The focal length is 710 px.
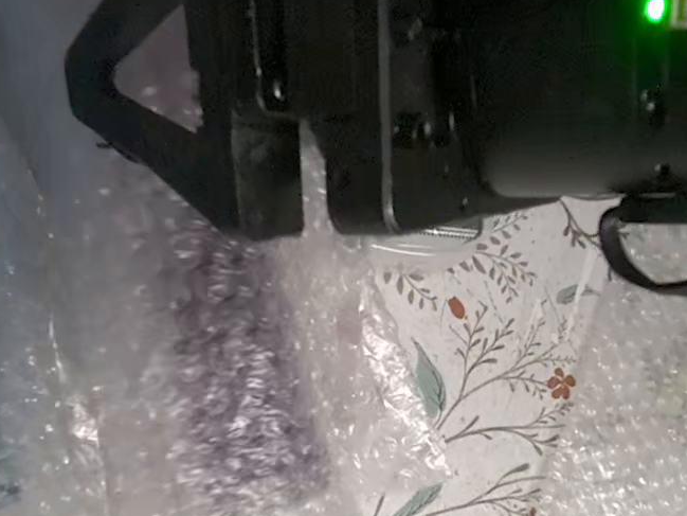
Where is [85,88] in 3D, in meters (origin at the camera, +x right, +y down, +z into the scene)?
(-0.060, -0.035, 0.176)

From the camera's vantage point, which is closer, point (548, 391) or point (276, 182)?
point (276, 182)

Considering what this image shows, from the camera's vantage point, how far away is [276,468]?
204 millimetres

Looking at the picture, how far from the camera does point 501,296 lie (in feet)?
1.01

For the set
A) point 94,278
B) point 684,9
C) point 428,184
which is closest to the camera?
point 684,9

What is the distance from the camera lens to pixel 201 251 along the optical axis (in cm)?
20.1

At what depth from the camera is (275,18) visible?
13.3cm

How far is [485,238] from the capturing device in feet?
1.01

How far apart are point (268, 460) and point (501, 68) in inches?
4.81

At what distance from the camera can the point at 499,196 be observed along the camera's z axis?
0.15 metres

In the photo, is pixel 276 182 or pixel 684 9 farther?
pixel 276 182

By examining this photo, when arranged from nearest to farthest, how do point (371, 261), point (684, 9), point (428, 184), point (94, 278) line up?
1. point (684, 9)
2. point (428, 184)
3. point (94, 278)
4. point (371, 261)

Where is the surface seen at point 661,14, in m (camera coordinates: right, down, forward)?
(0.047, -0.032, 0.113)

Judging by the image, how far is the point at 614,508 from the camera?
0.32m

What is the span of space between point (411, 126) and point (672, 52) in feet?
0.14

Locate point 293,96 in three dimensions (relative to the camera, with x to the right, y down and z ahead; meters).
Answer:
(-0.009, -0.025, 0.134)

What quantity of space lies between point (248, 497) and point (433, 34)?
0.417 feet

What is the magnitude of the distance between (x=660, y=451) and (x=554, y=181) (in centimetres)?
24.7

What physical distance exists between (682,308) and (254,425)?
239 mm

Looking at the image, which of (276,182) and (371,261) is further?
(371,261)

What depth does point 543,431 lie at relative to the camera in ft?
1.01

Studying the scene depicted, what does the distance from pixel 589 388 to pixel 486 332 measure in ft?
0.20

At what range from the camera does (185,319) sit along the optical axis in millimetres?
197
